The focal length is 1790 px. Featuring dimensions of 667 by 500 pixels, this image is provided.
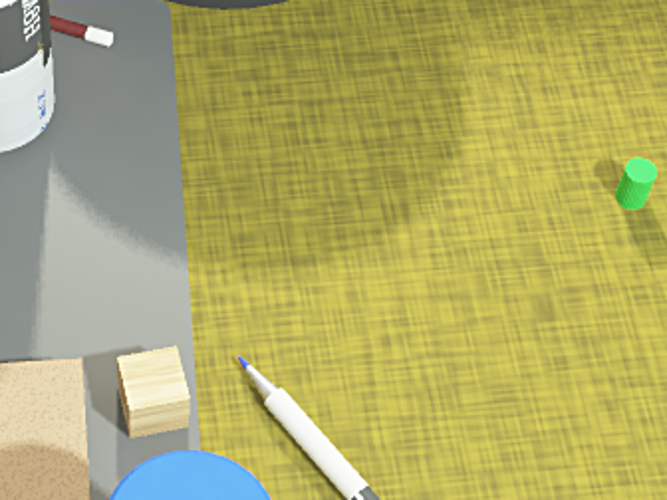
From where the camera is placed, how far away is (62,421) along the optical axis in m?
0.810

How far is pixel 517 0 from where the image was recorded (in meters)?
1.007

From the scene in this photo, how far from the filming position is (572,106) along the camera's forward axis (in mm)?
970

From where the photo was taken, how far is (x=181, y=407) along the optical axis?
82.6 centimetres
